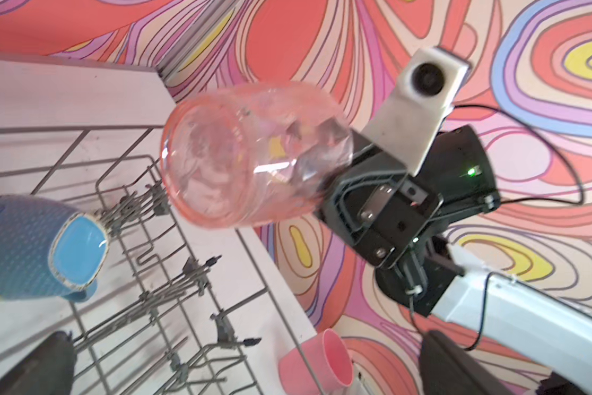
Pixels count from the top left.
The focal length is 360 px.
Suppose a leash fixed at the camera lets a toy go as far as the patterned blue mug at most. Could the toy get to the pink tumbler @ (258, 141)?
yes
If the only one of the pink tumbler and the patterned blue mug left unmoved is the one nearest the lens, is the patterned blue mug left unmoved?
no
If the box drawn around the patterned blue mug is expanded until it covers the pink tumbler too, which vertical edge of the box stays where it was, the left or right one?
left
If the patterned blue mug were moved halfway toward the pink tumbler, would it then be left of the pink tumbler in the camera's view?
yes
